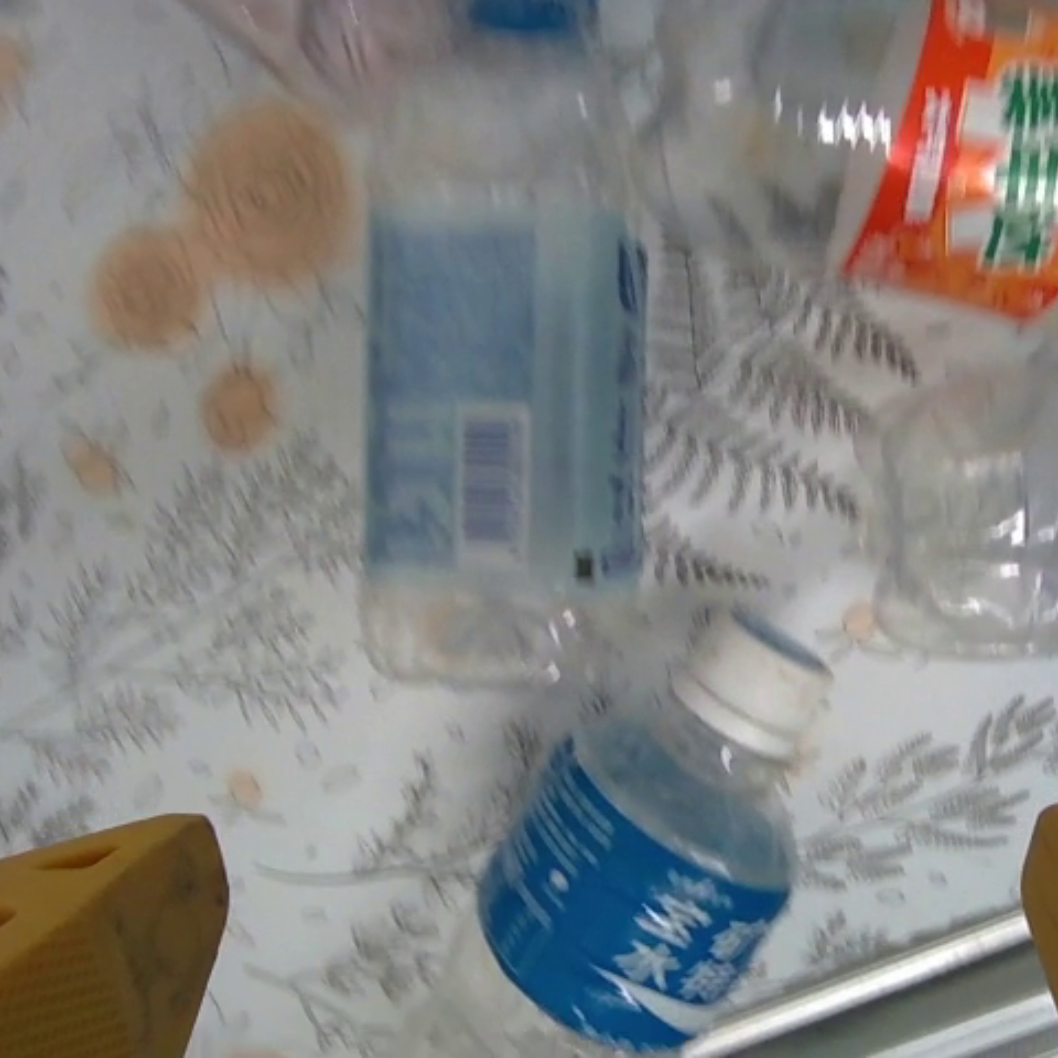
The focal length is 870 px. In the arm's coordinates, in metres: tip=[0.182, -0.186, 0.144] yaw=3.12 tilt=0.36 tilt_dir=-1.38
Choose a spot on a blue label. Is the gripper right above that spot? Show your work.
Blue label: pixel (611, 931)
Going straight down, the gripper lands at: (663, 613)
Gap right in the image ≈ -0.009 m
Gap up in the image ≈ -0.053 m
Image right, in the arm's axes = (cos(yaw), sin(yaw)) = (cos(3.12), sin(3.12)) = (-1.000, 0.022)
Image up, in the arm's axes = (-sin(yaw), cos(yaw)) = (-0.022, -1.000)
Move = gap right * image right + gap up * image up = -0.009 * (-1.000, 0.022) + (-0.053) * (-0.022, -1.000) = (0.010, 0.053) m
Goal = tip + move = (0.182, -0.186) + (0.010, 0.053) = (0.192, -0.133) m
Distance to move = sqrt(0.010^2 + 0.053^2) = 0.054 m
Lined up (within 0.02 m)? 0.054 >= 0.02, so no
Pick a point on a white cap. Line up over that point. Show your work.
White cap: pixel (750, 682)
Going straight down, the gripper lands at: (663, 613)
Gap right in the image ≈ 0.020 m
Gap up in the image ≈ -0.007 m
Image right, in the arm's axes = (cos(yaw), sin(yaw)) = (cos(3.12), sin(3.12)) = (-1.000, 0.022)
Image up, in the arm's axes = (-sin(yaw), cos(yaw)) = (-0.022, -1.000)
Move = gap right * image right + gap up * image up = 0.020 * (-1.000, 0.022) + (-0.007) * (-0.022, -1.000) = (-0.020, 0.007) m
Goal = tip + move = (0.182, -0.186) + (-0.020, 0.007) = (0.162, -0.179) m
Distance to move = sqrt((-0.020)^2 + 0.007^2) = 0.021 m
Lined up to begin with (within 0.02 m)? 0.021 >= 0.02, so no
